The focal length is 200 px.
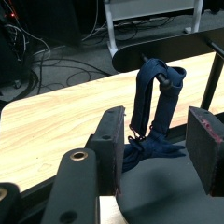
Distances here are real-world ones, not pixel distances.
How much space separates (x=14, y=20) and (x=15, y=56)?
409 mm

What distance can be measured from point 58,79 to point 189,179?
1356mm

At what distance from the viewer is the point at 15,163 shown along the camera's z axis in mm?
338

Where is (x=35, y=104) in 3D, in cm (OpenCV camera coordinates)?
(-15.0, -1.6, 42.5)

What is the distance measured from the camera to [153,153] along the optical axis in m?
0.206

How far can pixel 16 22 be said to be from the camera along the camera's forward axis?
1601 millimetres

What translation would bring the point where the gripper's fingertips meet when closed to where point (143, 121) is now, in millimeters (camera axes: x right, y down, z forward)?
(4, 1, 61)

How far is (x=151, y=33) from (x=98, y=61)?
1.973ft

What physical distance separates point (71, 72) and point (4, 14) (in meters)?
0.631

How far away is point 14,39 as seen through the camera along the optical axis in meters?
1.520

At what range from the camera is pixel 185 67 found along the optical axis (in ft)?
1.454

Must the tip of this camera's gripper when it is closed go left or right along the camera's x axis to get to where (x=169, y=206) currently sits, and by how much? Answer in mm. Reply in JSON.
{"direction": "right", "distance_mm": 52}

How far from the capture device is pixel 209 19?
6.141 ft

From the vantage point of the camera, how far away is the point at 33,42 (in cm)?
170.5

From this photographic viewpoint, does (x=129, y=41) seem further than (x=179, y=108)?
Yes

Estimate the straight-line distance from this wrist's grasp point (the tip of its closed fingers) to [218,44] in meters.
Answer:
0.124

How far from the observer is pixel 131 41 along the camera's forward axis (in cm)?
173.7

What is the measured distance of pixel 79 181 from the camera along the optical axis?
2.29 inches

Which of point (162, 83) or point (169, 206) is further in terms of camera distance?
point (169, 206)

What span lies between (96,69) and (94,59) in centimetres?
13.5

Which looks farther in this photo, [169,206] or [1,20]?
[1,20]

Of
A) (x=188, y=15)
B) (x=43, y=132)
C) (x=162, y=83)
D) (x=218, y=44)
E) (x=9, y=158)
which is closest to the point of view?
(x=162, y=83)

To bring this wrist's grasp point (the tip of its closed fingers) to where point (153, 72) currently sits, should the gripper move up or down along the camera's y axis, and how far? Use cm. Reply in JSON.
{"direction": "up", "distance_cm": 3.6}

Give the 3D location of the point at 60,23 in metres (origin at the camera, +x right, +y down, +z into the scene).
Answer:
(-0.359, -0.621, 1.474)

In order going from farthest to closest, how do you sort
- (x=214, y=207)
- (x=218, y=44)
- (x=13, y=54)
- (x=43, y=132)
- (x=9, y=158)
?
(x=13, y=54) > (x=43, y=132) > (x=9, y=158) > (x=214, y=207) > (x=218, y=44)

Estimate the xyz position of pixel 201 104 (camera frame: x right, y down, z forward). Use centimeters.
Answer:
(12.0, -1.1, 25.7)

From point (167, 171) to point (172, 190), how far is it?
1.14 inches
